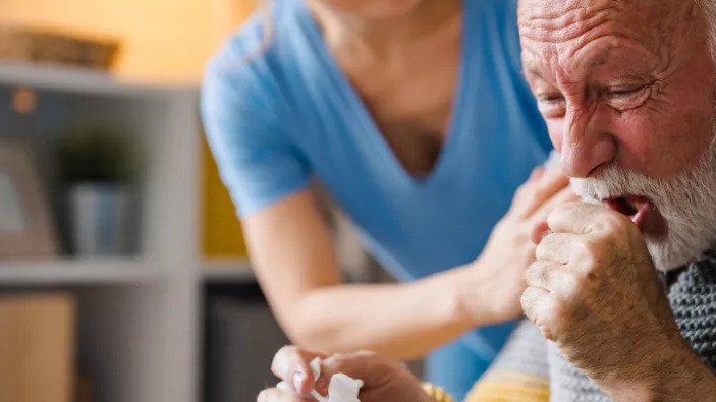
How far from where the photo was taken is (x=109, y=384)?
2958mm

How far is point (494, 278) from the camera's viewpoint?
1358 mm

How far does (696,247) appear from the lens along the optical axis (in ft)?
3.69

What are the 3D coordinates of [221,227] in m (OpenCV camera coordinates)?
(-0.34, 0.07, 2.99)

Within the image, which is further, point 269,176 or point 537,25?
point 269,176

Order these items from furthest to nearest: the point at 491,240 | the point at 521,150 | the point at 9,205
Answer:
1. the point at 9,205
2. the point at 521,150
3. the point at 491,240

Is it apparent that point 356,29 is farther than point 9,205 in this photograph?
No

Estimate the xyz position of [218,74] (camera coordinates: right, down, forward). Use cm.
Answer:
(-21, -19, 177)

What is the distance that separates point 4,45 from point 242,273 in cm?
81

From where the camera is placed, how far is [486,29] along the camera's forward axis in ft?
5.50

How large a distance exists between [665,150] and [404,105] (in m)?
0.76

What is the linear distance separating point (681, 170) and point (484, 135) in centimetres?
65

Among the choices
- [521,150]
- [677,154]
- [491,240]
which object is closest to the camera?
[677,154]

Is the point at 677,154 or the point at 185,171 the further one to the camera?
the point at 185,171

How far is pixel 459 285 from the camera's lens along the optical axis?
56.3 inches

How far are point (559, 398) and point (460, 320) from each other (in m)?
0.23

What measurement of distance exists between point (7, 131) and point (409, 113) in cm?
143

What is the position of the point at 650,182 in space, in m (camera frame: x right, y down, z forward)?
(0.27, -0.02, 1.06)

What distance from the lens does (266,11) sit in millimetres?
1848

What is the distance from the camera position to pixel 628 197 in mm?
1093

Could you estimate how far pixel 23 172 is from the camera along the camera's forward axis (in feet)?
8.81

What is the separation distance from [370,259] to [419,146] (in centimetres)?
131

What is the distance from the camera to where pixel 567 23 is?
1042 millimetres
